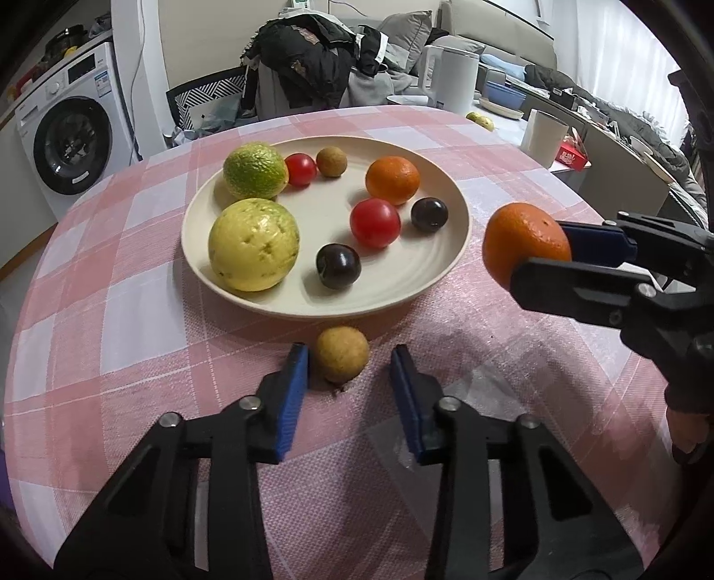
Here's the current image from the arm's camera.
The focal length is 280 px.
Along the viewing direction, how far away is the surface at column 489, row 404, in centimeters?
Maybe 11.2 centimeters.
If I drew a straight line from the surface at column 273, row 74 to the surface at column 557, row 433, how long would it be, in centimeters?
approx 123.0 centimeters
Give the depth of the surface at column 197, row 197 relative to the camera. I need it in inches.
The surface at column 197, row 197 sits about 6.7 inches away.
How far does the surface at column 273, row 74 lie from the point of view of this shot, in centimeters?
About 83.2 centimeters.
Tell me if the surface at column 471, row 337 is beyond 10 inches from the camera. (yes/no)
no
